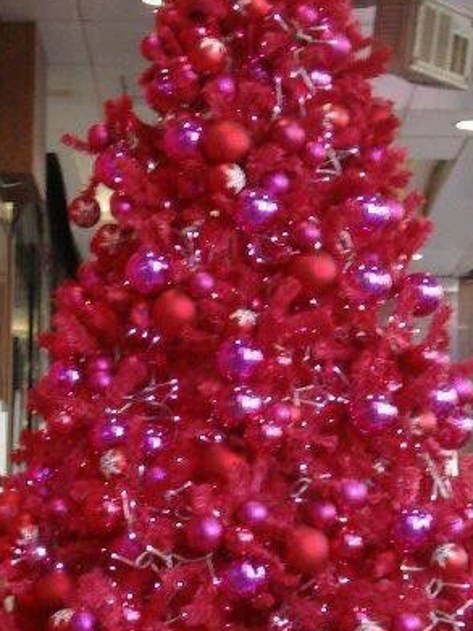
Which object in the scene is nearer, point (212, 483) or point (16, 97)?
point (212, 483)

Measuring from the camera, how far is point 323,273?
394 cm

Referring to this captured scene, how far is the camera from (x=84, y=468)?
3946 millimetres

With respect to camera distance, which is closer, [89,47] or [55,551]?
[55,551]

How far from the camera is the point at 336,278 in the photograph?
3977 millimetres

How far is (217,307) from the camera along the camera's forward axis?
3.91 m

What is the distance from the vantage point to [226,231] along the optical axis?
4.02 m

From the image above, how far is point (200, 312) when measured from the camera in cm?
393

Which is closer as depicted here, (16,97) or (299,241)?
(299,241)

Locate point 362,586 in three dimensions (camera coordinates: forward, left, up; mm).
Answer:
(3769, -240, -516)

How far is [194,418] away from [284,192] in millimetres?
496

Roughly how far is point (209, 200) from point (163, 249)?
5.6 inches

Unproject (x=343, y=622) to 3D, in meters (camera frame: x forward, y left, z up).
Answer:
(3.74, -0.20, -0.58)

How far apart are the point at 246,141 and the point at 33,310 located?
7.60 meters

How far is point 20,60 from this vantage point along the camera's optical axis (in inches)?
380

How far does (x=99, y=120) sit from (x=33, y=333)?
1.30 meters

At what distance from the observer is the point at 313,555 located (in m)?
3.73

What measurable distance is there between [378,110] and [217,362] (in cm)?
74

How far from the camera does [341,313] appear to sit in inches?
159

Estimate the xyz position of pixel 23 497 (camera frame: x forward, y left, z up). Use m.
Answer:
(3.99, 0.43, -0.37)

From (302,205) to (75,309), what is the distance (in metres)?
0.51
